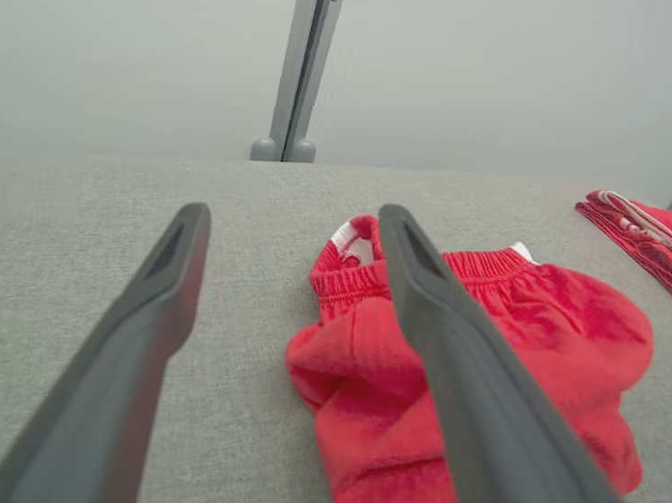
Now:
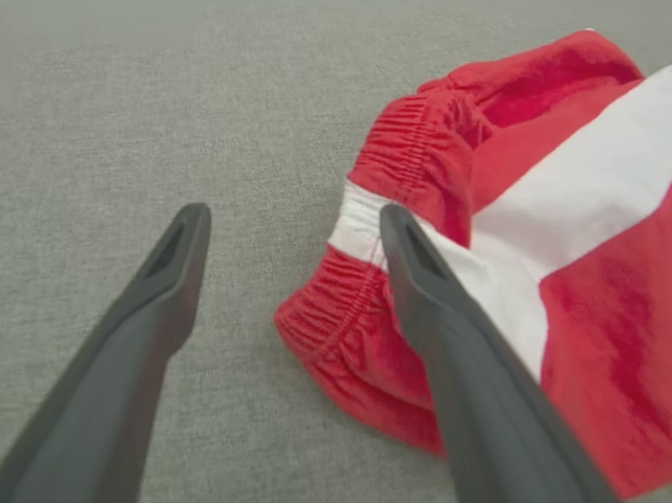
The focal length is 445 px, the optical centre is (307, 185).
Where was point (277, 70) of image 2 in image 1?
[130, 251]
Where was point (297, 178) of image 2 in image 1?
hidden
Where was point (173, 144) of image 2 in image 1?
out of view
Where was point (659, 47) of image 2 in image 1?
[499, 233]
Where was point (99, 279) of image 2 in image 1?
out of view
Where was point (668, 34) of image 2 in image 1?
[511, 219]
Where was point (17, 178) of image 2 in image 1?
out of view
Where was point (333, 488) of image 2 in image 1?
out of view
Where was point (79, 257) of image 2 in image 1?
out of view
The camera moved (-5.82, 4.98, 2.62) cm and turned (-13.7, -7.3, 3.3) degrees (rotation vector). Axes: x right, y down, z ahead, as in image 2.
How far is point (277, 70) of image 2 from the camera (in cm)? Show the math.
Same point in image 1: (130, 251)
Lens distortion: small
Without the rotation = (130, 251) rotated by (13.7, 7.3, -3.3) degrees = (195, 151)
Disparity in x = 195 - 277 = -82 px
Pixels from centre = 195 - 307 = -112 px
Depth = (focal length * move right - pixels from centre * move ahead) / disparity = (445 * (-5.82) - (-112) * 2.62) / (-82) = (-2589.9 - (-293.44)) / (-82) = -2296.46 / (-82) = 28.0 cm
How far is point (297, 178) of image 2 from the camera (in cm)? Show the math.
Same point in image 1: hidden, so can't triangulate
Estimated depth ~ 21.4 cm
